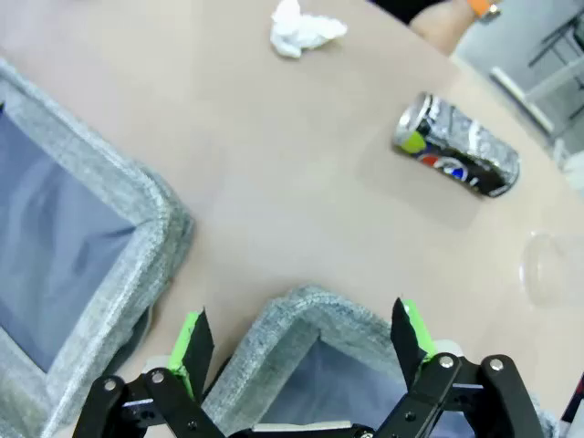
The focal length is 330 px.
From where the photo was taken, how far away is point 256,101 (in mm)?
263

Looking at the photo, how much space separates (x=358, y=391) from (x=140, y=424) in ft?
0.630

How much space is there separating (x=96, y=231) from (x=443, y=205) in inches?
11.38

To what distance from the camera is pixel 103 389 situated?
80mm

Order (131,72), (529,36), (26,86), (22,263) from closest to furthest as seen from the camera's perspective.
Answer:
(26,86) < (22,263) < (131,72) < (529,36)

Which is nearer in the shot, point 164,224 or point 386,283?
point 164,224

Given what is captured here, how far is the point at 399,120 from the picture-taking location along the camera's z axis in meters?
0.279

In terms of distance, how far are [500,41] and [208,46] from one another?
174.7 cm

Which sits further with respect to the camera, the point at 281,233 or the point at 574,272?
the point at 574,272

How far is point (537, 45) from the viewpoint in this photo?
1176 millimetres

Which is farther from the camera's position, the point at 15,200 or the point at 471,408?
the point at 15,200

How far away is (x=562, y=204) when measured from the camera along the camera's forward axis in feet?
0.990

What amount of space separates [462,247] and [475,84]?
0.182 metres

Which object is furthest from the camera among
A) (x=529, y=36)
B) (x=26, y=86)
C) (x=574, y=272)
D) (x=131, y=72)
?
(x=529, y=36)

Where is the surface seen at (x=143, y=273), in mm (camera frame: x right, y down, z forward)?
(-78, 25, 164)

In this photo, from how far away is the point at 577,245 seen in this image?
0.299m

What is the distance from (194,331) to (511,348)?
0.311 meters

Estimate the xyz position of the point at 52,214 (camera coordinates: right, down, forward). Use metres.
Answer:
(-0.194, -0.009, 0.224)

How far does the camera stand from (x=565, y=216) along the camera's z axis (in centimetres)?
30.0

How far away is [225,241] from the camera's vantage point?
0.245 meters

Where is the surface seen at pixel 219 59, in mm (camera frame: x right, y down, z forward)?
(-62, -146, 264)

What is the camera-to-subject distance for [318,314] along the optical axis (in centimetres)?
18.5

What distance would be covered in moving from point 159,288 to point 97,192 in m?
0.098
